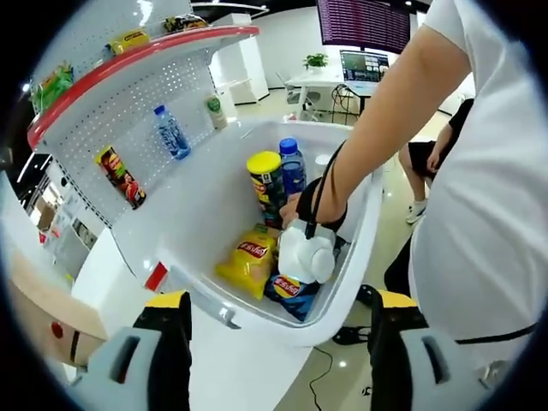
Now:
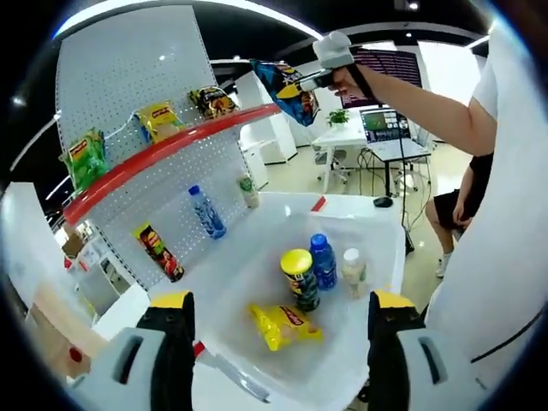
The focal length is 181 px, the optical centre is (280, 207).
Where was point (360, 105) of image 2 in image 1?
[341, 44]
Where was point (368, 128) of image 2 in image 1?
[347, 66]
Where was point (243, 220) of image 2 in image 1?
[209, 140]
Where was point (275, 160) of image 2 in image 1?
[245, 100]
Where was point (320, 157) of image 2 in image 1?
[293, 97]
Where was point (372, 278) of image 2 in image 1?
hidden
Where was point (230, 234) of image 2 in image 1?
[195, 152]
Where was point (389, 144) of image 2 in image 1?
[367, 84]
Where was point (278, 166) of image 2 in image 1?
[248, 106]
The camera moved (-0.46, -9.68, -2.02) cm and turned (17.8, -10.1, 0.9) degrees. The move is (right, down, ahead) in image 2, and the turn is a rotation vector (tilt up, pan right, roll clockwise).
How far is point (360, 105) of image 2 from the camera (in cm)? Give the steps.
In image 1: (341, 44)
Lens distortion: too large to triangulate
Depth ≈ 84.3 cm
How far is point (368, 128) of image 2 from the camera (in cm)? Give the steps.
In image 1: (347, 66)
Lens distortion: too large to triangulate
Depth ≈ 96.1 cm
